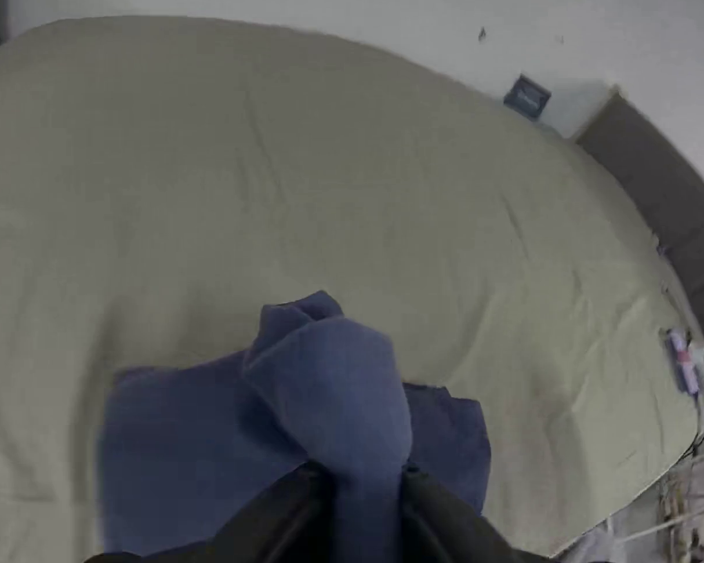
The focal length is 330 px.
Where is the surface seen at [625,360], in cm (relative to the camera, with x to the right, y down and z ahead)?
(41.5, 10.9, 37.5)

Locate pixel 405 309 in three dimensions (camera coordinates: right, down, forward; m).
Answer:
(0.046, 0.024, 0.278)

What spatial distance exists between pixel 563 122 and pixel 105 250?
152.1 centimetres

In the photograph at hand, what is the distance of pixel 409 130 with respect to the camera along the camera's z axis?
1.602ft

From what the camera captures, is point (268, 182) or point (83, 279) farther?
point (268, 182)

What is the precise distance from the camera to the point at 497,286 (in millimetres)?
341

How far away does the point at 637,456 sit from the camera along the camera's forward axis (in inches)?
11.12

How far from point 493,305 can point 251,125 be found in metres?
0.345

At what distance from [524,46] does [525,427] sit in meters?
1.210

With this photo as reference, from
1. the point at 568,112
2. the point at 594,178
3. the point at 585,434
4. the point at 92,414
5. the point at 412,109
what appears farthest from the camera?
the point at 568,112

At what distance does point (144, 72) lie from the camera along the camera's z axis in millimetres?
383

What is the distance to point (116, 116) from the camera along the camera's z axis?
0.999 ft

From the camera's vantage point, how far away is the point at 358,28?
0.819 meters

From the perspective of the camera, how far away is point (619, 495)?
0.797 feet

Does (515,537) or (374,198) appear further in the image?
(374,198)

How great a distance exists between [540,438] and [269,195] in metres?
0.348

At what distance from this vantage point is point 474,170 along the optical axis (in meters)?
0.485

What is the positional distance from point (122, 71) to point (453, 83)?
86.0 centimetres

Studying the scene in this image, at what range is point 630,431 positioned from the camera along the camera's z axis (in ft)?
0.991

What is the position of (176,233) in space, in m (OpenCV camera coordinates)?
(-0.143, -0.042, 0.244)

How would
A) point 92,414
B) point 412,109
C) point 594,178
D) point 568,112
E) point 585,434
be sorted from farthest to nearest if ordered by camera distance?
point 568,112 → point 594,178 → point 412,109 → point 585,434 → point 92,414

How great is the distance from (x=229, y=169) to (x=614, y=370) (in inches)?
21.37

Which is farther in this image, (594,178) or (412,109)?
(594,178)
